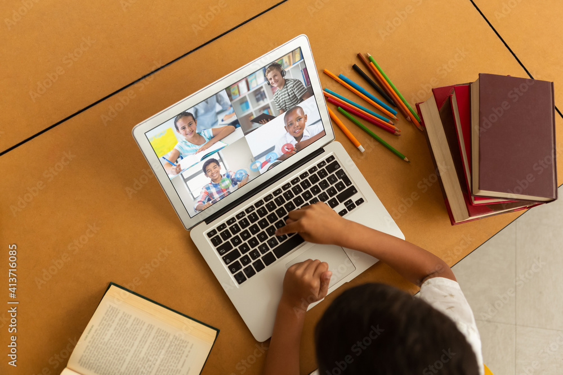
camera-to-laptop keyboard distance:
27.4 inches.
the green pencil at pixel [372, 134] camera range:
29.9 inches.
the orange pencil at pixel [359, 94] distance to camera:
30.6 inches.
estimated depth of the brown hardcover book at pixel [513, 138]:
25.7 inches.
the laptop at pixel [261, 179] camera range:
27.3 inches.
